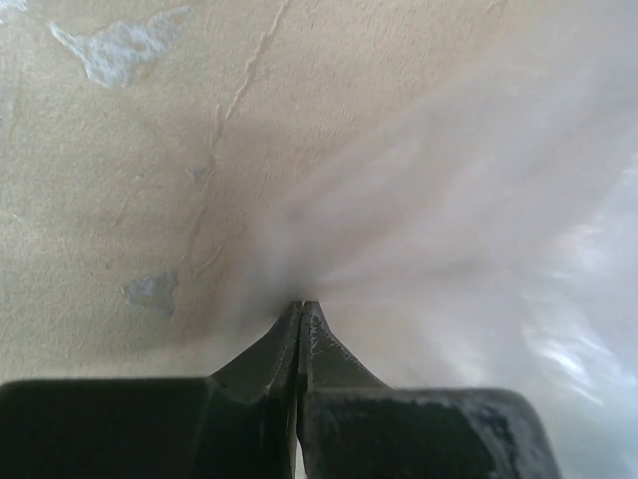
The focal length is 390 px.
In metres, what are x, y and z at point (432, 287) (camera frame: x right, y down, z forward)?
(0.049, 0.020, 0.176)

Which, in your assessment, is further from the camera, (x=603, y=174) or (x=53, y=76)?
(x=603, y=174)

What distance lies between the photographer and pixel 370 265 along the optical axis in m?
0.157

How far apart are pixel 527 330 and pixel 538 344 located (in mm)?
16

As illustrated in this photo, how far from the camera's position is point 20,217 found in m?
0.100

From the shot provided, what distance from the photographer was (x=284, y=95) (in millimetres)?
114

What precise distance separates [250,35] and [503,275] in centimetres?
15.9

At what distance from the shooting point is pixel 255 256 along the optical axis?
0.441 feet

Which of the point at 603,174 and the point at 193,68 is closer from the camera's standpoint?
the point at 193,68

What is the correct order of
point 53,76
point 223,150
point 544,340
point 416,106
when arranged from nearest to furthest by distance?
point 53,76 → point 223,150 → point 416,106 → point 544,340

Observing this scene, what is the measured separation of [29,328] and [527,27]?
19.3 cm

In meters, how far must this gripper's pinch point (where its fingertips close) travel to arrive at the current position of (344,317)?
0.022

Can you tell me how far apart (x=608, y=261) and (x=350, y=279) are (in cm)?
16.5

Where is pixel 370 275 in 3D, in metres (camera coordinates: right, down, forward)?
(0.019, 0.013, 0.159)

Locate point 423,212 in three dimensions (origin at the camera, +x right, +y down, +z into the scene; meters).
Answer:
(0.040, -0.012, 0.157)

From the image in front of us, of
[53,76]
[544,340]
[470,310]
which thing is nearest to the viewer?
[53,76]

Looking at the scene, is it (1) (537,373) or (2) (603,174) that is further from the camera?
(1) (537,373)

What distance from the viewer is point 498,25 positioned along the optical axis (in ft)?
0.439

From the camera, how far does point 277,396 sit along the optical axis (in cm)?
6.7

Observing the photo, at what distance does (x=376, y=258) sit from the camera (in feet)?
0.515

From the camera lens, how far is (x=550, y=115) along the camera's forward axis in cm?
16.3

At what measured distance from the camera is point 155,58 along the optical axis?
97 millimetres

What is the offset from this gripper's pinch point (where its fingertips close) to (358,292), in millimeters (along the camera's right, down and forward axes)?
(22, -4, 12)

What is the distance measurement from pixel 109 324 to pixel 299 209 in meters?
0.072

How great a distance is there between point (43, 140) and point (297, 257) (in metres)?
0.082

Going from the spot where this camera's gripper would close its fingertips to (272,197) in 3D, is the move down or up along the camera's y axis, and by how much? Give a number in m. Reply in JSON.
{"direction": "up", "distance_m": 0.040}

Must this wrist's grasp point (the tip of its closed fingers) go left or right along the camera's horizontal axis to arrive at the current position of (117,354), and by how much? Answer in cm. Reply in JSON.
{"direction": "left", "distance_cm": 6.1}
